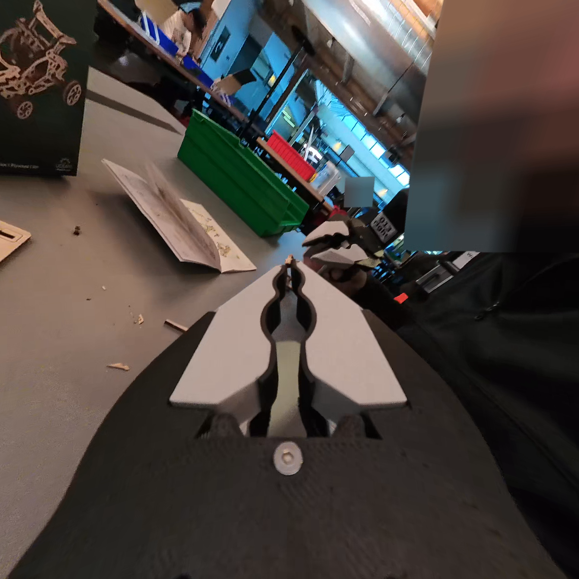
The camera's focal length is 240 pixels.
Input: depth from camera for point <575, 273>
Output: 21.3 cm.
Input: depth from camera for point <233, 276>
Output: 34.8 cm.
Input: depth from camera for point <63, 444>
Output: 12.2 cm.
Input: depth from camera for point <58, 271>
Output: 18.2 cm.
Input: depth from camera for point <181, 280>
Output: 26.9 cm.
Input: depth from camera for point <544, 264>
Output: 23.7 cm.
